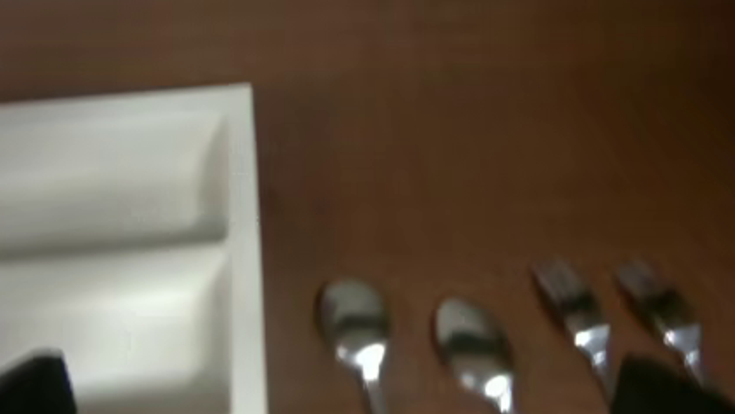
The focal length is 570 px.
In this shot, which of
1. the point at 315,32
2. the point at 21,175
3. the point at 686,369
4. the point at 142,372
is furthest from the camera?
the point at 315,32

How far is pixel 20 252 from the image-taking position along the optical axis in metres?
0.367

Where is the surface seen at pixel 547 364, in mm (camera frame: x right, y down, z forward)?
(111, 97, 364)

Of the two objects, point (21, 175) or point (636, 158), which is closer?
point (21, 175)

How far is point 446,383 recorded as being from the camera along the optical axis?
0.354 meters

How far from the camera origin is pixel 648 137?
450mm

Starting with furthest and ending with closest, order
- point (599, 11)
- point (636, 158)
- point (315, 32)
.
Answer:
1. point (599, 11)
2. point (315, 32)
3. point (636, 158)

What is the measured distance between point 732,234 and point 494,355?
20.0cm

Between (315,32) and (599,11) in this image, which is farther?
(599,11)

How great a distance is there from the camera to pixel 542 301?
382mm

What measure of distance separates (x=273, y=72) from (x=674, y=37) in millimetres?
351

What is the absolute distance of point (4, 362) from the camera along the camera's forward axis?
337 mm

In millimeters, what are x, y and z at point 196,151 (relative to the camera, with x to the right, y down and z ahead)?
(-125, -41, 405)

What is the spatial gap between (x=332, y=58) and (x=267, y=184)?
12.9 centimetres

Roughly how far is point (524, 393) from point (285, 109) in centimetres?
26.2

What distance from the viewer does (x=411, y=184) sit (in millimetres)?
416

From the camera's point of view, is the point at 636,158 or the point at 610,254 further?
the point at 636,158

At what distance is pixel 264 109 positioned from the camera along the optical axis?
0.439 meters

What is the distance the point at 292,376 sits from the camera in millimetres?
350

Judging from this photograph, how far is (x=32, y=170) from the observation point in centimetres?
39.3

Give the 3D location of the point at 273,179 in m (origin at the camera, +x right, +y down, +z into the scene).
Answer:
(-0.069, -0.021, 0.410)

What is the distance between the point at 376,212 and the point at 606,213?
0.543 feet

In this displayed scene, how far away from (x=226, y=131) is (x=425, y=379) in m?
0.202
